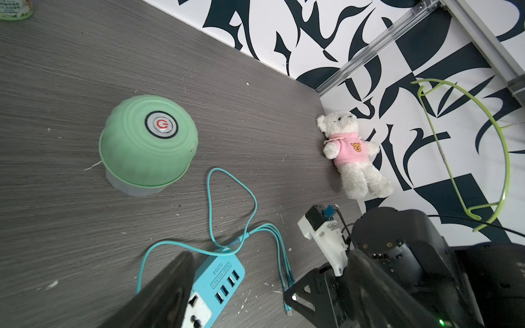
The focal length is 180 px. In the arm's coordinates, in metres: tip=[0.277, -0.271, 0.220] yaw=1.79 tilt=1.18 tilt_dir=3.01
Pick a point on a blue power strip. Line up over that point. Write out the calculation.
Blue power strip: at (219, 275)
Going straight down, the gripper lands at: (161, 277)
Error right in the image ≈ 0.063 m
Error up in the image ≈ 0.002 m
Image right, in the arm's axes = (cos(yaw), sin(yaw)) = (cos(1.79), sin(1.79)) = (-0.217, 0.976)
Image up, in the arm's axes = (-sin(yaw), cos(yaw)) = (-0.976, -0.217)
Move = error right × image right + error up × image up = 0.063 × (-0.217, 0.976) + 0.002 × (-0.976, -0.217) = (-0.016, 0.061) m
New position = tip + move = (0.277, -0.271) + (-0.016, 0.061) = (0.261, -0.210) m
Length of the move = √((-0.016)² + 0.061²) = 0.063 m
Lined up before the move (within 0.02 m)? 0.063 ≥ 0.02, so no
